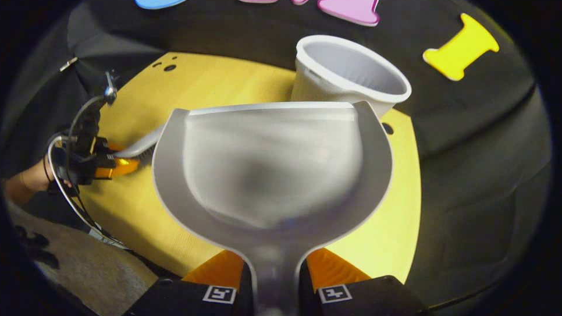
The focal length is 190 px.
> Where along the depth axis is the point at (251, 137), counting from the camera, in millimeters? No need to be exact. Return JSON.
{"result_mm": 177}
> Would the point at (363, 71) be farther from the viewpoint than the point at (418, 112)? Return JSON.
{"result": false}
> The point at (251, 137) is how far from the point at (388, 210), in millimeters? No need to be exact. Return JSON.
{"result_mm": 425}
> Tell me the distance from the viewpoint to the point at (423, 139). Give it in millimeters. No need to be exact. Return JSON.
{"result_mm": 545}
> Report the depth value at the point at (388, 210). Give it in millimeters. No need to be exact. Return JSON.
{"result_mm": 407}
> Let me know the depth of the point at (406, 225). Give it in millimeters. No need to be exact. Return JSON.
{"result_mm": 390}
